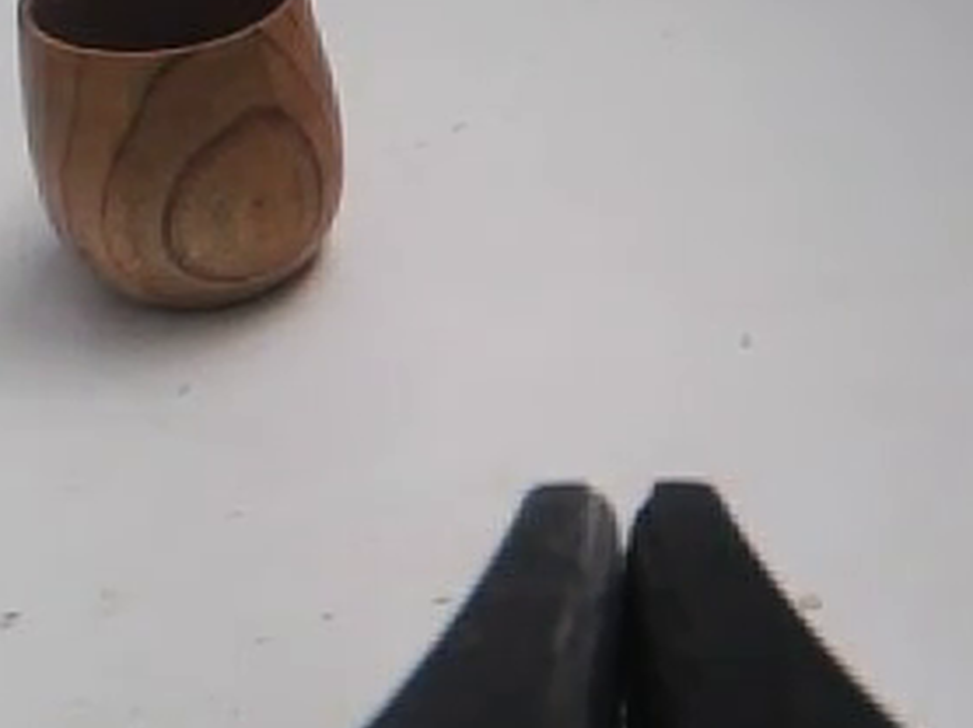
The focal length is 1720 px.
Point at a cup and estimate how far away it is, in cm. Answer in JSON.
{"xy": [183, 117], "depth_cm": 39.5}
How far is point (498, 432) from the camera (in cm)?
40.0
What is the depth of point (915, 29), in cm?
56.1
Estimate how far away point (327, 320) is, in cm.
43.5
